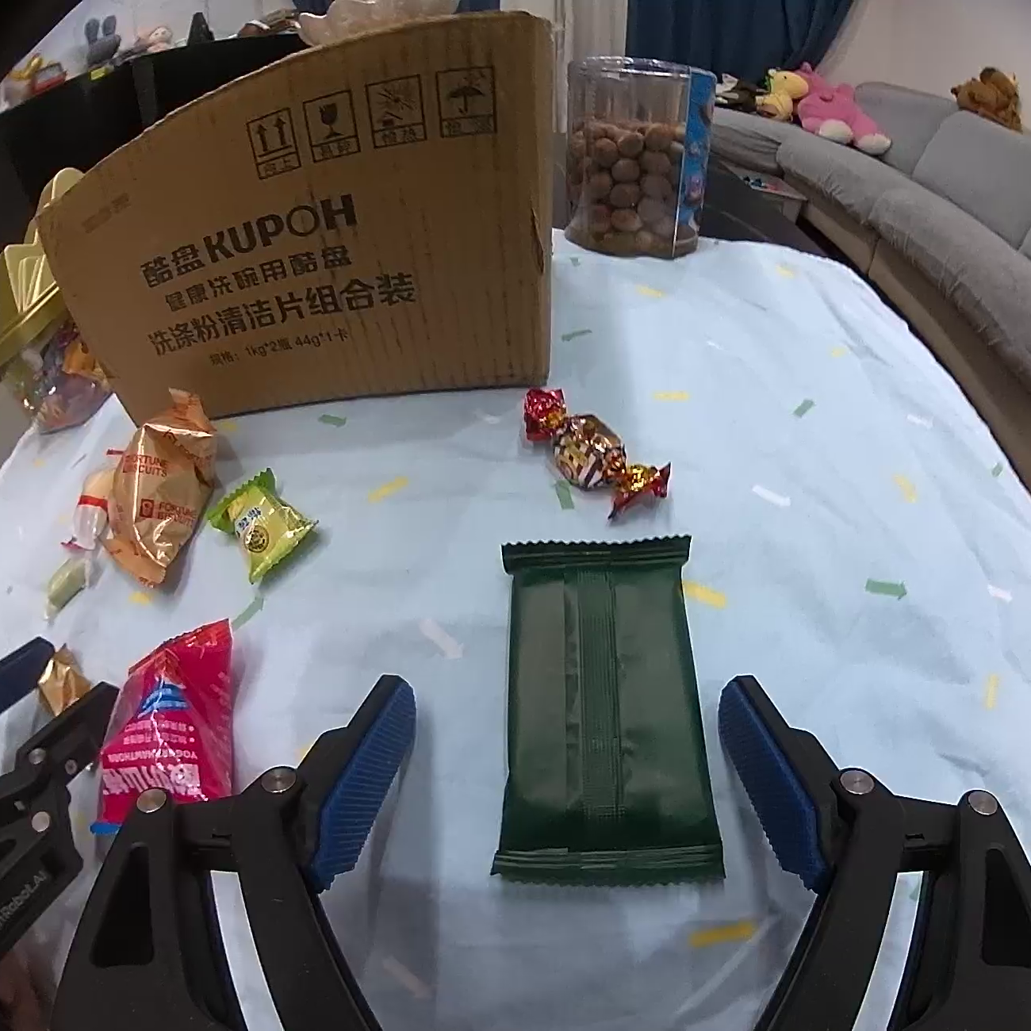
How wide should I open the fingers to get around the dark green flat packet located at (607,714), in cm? 4.8
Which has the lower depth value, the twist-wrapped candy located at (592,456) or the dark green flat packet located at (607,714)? dark green flat packet
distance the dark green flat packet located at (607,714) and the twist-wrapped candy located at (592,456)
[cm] 8.2
